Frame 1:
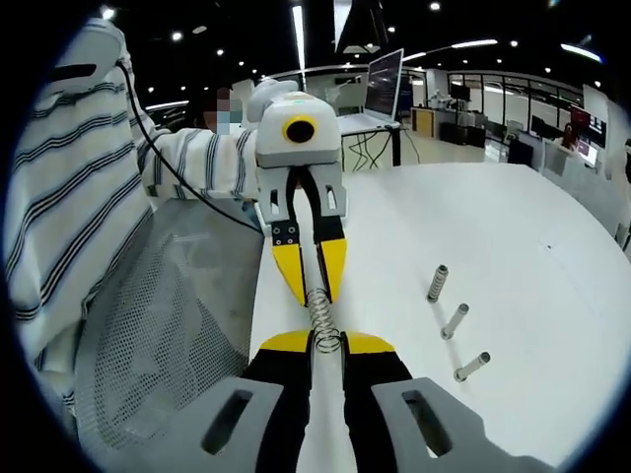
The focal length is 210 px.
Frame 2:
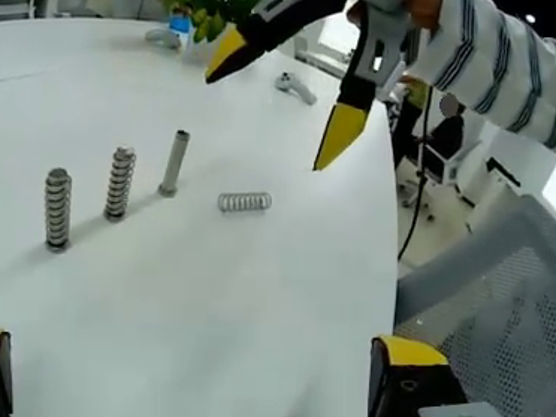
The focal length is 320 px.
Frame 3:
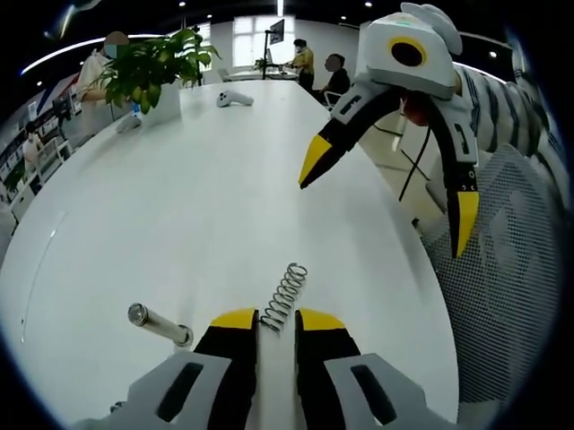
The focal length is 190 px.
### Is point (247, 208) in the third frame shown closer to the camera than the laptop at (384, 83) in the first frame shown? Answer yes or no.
Yes

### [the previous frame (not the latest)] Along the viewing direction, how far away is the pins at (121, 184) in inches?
About 8 inches

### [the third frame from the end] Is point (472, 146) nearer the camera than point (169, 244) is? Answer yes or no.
No

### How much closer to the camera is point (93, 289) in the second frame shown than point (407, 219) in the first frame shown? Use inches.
9 inches

